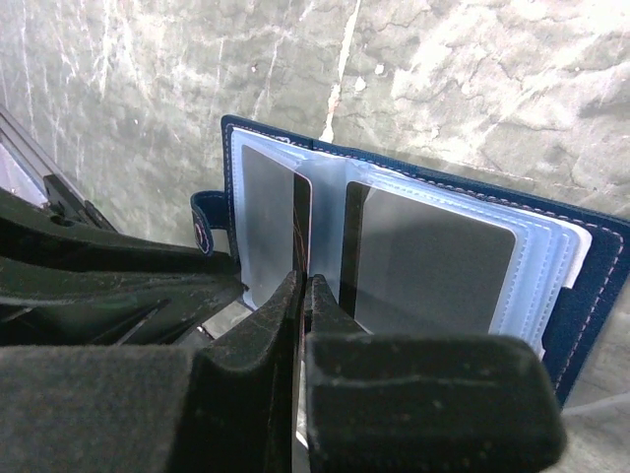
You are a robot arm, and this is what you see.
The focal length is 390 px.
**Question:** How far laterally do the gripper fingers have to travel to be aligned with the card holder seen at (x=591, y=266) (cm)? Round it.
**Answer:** 7 cm to the right

